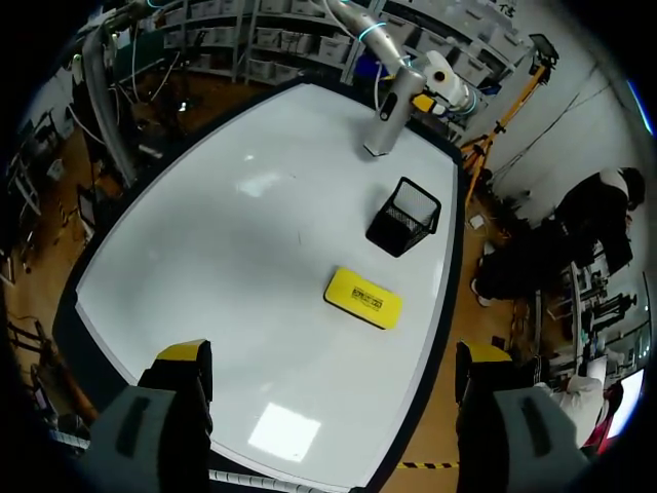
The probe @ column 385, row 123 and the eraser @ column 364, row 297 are 290mm apart.
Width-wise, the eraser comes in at 54mm.
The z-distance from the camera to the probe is 322mm.
